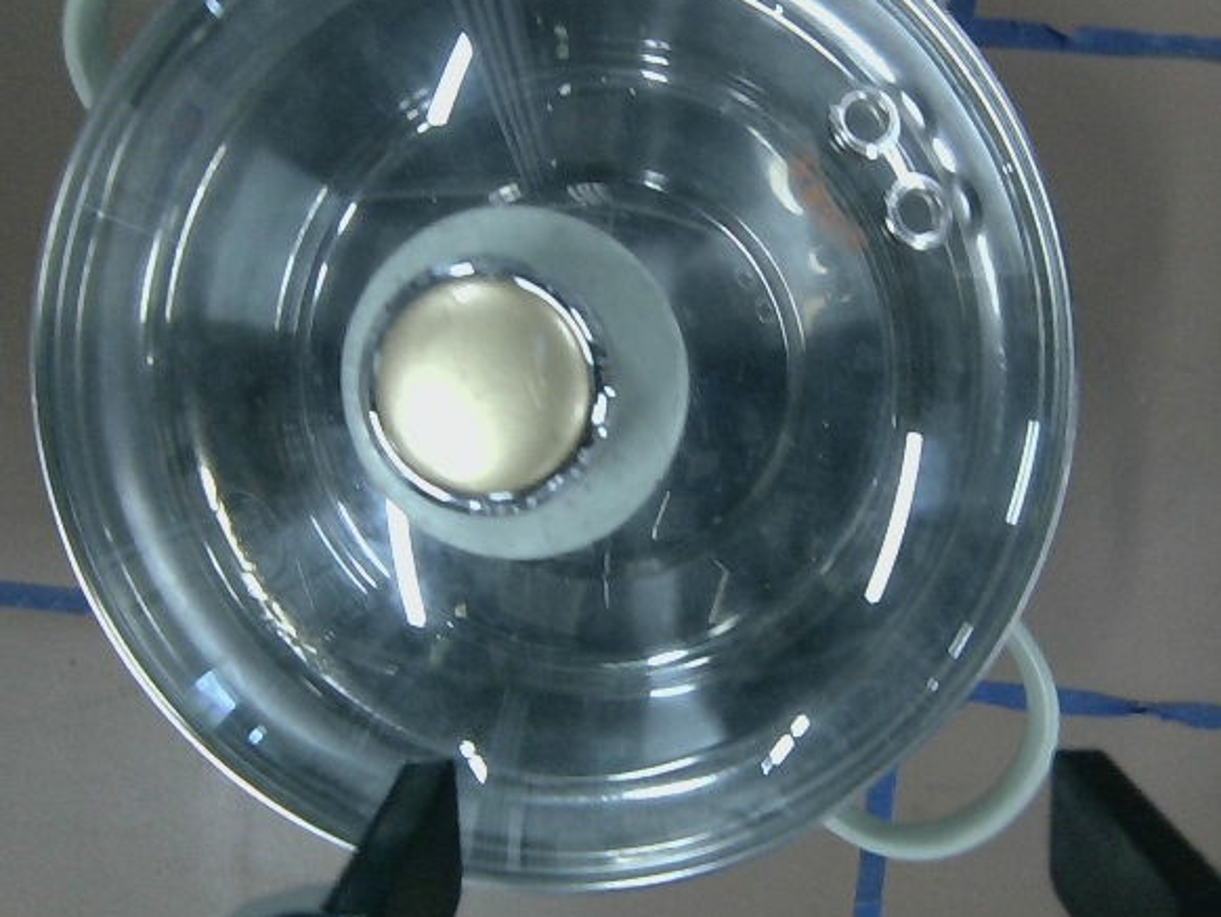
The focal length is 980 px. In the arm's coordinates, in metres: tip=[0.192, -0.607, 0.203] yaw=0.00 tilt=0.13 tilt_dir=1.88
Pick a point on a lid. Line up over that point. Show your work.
Lid: pixel (552, 361)
Going straight down, the gripper lands at: (732, 583)
Gap right in the image ~ -0.031 m
Gap up in the image ~ 0.069 m
Image right, in the arm's axes = (cos(yaw), sin(yaw)) = (cos(0.00), sin(0.00)) = (1.000, 0.000)
Image up, in the arm's axes = (-sin(yaw), cos(yaw)) = (0.000, 1.000)
Move = gap right * image right + gap up * image up = -0.031 * (1.000, 0.000) + 0.069 * (0.000, 1.000) = (-0.031, 0.069) m
Target = tip + move = (0.192, -0.607) + (-0.031, 0.069) = (0.161, -0.538) m
Distance to move = sqrt((-0.031)**2 + 0.069**2) = 0.076 m
Lined up already (within 0.02 m)? 0.076 >= 0.02, so no
